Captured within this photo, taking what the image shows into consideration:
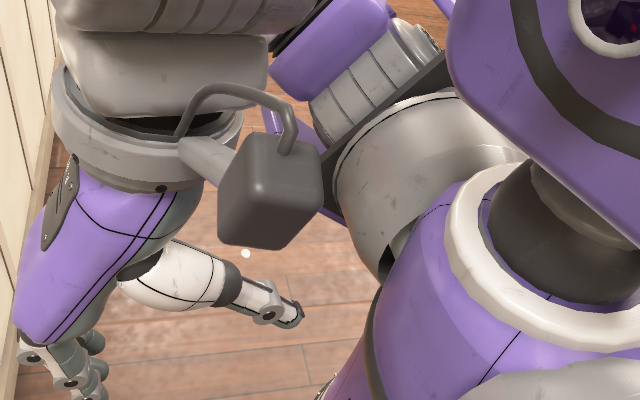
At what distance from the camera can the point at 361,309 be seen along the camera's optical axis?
1879mm

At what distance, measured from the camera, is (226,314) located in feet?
5.749

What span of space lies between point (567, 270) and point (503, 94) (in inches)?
3.24

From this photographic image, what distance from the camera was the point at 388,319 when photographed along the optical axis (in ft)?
0.981

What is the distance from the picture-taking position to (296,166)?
0.116 m

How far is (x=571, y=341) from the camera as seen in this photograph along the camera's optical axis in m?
0.209

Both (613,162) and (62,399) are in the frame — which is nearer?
(613,162)

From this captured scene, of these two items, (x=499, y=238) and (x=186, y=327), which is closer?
(x=499, y=238)

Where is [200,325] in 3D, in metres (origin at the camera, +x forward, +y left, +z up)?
(1.705, 0.380, -0.399)

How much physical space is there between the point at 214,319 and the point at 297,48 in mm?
1490

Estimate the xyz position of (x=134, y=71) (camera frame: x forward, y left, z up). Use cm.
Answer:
(15.3, 5.3, 3.7)

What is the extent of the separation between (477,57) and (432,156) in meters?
0.118

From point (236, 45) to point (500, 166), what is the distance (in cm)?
15.8

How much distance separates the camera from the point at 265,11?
15.2 cm

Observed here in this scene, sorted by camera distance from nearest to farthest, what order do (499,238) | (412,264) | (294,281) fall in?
(499,238), (412,264), (294,281)

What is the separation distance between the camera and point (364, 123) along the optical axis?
0.350 metres

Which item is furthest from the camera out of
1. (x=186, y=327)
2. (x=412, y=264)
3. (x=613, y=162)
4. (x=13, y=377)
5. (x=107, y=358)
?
(x=186, y=327)

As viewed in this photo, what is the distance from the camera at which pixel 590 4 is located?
0.383ft

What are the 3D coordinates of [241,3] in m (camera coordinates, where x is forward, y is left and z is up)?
(0.145, 0.021, 0.053)

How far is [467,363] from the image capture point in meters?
0.232

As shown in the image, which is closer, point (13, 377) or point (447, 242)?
point (447, 242)

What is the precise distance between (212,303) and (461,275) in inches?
4.36

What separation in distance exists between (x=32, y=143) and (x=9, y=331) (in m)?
0.689
